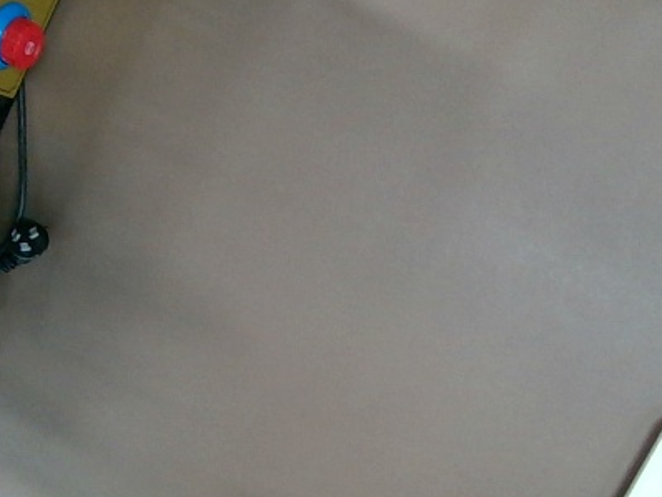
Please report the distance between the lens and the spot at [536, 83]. 58.2 centimetres
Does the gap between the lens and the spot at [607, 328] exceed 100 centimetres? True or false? false
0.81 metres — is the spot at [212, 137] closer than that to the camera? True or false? true
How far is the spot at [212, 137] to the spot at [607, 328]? 40.6 centimetres
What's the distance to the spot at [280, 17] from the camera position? 58.3 centimetres
